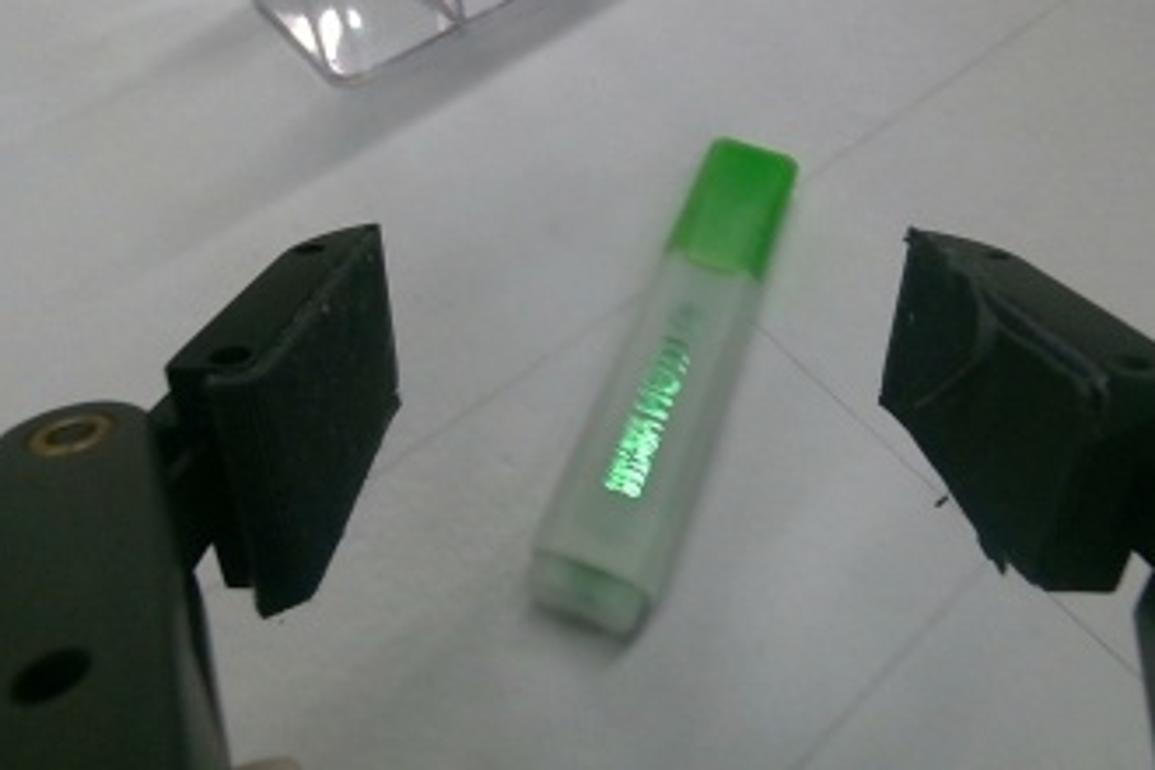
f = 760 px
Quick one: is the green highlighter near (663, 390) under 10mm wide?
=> No.
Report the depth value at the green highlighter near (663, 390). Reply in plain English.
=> From where the picture was taken, the green highlighter near (663, 390) is about 158mm away.
